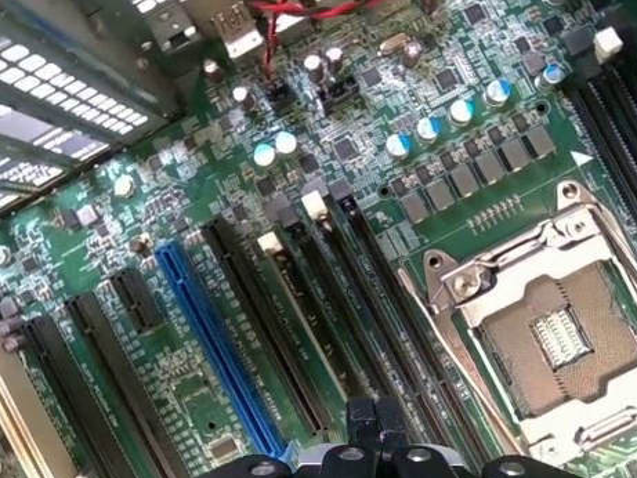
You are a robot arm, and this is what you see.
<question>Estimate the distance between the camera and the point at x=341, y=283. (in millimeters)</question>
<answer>205</answer>
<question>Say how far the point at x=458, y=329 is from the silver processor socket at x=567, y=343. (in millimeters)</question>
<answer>41</answer>
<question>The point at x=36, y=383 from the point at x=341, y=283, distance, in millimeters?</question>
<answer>130</answer>
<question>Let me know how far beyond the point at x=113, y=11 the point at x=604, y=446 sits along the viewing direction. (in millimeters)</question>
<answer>30</answer>
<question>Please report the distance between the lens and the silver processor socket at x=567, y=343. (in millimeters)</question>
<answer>199</answer>
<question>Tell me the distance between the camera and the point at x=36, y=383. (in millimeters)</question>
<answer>218</answer>
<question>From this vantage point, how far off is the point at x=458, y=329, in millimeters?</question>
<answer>202</answer>
